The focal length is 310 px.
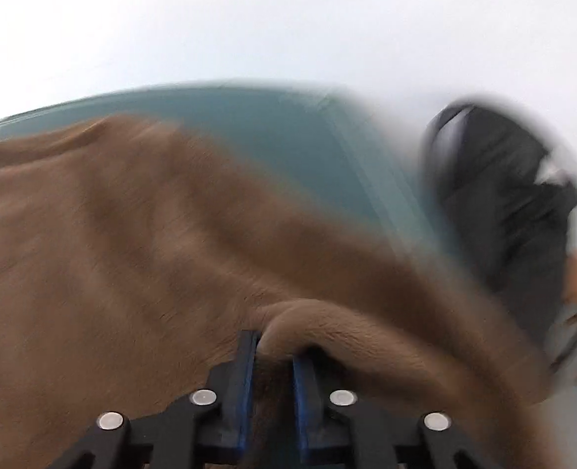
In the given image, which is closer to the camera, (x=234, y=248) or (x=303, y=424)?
(x=303, y=424)

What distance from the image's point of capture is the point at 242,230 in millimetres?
194

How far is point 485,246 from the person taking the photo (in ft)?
1.46

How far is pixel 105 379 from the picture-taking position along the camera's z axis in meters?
0.12

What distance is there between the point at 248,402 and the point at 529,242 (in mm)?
592

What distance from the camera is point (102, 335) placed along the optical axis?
0.446 feet

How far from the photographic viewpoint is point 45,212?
19.6 centimetres

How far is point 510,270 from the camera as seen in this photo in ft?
1.41

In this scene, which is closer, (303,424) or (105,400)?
(303,424)

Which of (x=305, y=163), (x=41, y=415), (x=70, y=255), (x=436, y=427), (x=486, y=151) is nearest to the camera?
(x=436, y=427)

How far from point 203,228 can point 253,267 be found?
0.148 ft

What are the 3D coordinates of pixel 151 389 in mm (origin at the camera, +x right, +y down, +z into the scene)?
(-64, 72, 121)

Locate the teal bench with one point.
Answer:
[269, 119]

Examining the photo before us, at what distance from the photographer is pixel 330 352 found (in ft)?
0.31

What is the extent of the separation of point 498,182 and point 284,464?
1.946ft

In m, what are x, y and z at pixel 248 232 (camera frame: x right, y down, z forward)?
(-0.025, -0.001, 0.192)

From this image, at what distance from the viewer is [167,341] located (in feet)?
0.46

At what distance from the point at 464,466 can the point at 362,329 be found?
0.195 feet
